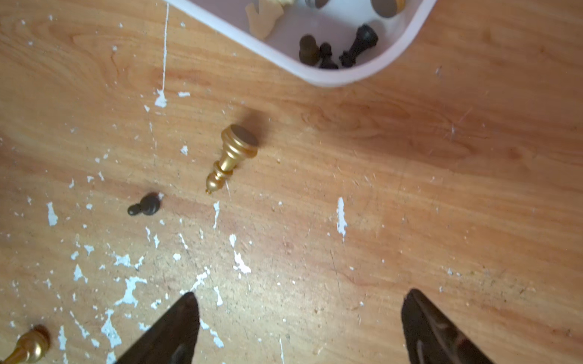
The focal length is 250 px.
Input: i need the depth for the spot at pixel (562, 298)
Output: 18.6 cm
Input: From this vantage point, how far off is the spot at pixel (384, 65)?
Output: 12.4 cm
Input: i need the depth for the spot at pixel (164, 199)
Output: 22.1 cm
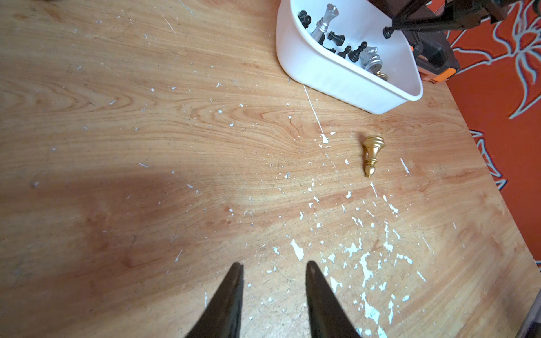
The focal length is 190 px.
Input: i need the depth for the spot at pixel (286, 236)
Output: 19.3 cm
Input: From this vantage point, how far off is the spot at pixel (345, 64)?
Output: 22.4 cm
Input: i need the depth for the spot at pixel (444, 83)
Output: 55.5 cm
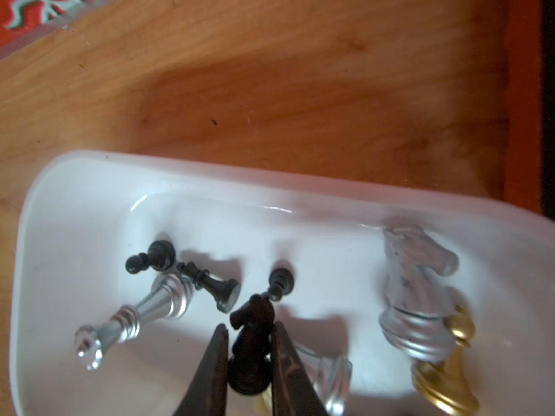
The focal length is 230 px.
Input: i need the depth for the spot at pixel (30, 211)
Output: 11.3 cm
Input: From this vantage point, how far off is the spot at pixel (16, 89)?
Output: 20.6 cm
Input: i need the depth for the spot at pixel (69, 93)
Output: 19.0 cm
